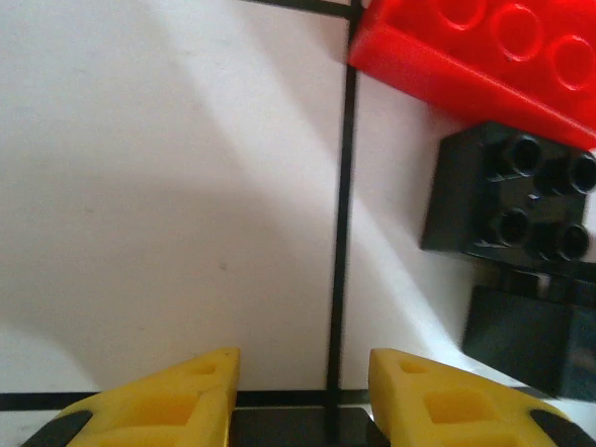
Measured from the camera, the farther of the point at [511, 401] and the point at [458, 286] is the point at [458, 286].
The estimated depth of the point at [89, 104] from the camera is 91 millimetres.
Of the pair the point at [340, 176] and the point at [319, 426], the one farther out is the point at [340, 176].
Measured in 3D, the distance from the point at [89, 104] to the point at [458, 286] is 104 millimetres.
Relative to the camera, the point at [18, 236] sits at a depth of 87 millimetres.
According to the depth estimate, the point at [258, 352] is 98 millimetres from the camera.
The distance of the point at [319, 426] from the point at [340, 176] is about 58 millimetres.
